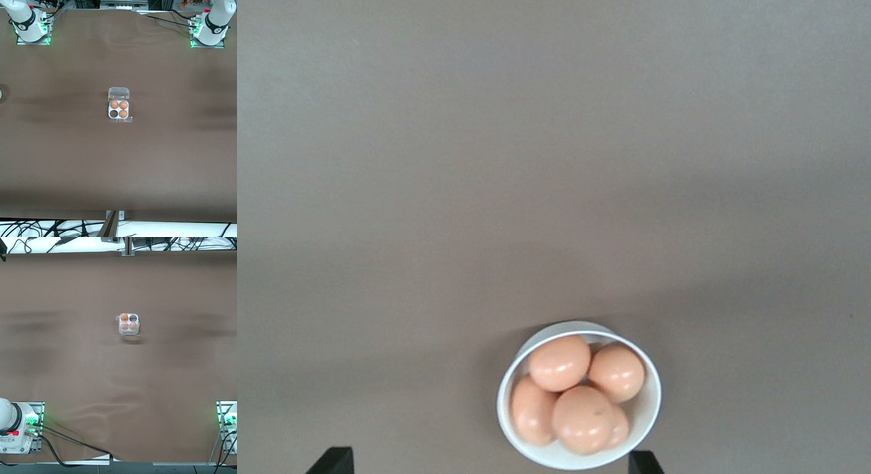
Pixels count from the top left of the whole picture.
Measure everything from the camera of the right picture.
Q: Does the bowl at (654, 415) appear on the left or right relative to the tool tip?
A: right
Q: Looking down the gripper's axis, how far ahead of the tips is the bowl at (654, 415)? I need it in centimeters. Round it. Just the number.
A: 18
